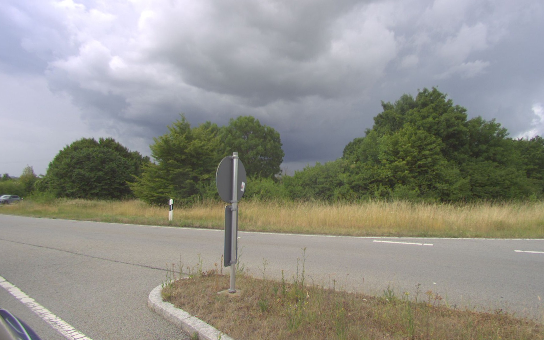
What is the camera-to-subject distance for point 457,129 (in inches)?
956

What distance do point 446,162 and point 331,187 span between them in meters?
8.42

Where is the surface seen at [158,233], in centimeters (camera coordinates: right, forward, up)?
(-385, 1087, -208)

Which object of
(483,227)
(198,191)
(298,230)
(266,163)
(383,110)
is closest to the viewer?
(298,230)

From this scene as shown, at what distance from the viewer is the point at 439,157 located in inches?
910

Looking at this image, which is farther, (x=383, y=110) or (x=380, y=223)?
(x=383, y=110)

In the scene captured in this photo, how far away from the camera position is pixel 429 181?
74.9 ft

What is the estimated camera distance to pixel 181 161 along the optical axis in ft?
76.8

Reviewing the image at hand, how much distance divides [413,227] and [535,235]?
12.8 ft

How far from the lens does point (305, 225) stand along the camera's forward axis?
13.1 metres

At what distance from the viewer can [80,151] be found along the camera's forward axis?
36.1 metres

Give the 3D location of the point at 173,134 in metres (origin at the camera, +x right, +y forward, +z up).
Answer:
(-6.87, 22.43, 2.39)

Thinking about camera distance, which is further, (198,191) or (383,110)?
(383,110)

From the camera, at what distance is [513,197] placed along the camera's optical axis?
74.5 ft

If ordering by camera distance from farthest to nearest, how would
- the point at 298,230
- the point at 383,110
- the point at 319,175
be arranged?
the point at 383,110 → the point at 319,175 → the point at 298,230

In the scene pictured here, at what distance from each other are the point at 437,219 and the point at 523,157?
24387mm

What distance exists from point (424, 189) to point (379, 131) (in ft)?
26.4

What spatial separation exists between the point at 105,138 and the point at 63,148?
218 inches

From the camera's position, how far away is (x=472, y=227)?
12277 mm

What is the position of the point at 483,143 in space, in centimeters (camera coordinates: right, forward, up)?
(1775, 2642, 213)

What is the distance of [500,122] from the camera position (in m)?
26.6

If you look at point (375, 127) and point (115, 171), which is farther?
point (115, 171)

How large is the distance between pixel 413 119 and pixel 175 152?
728 inches
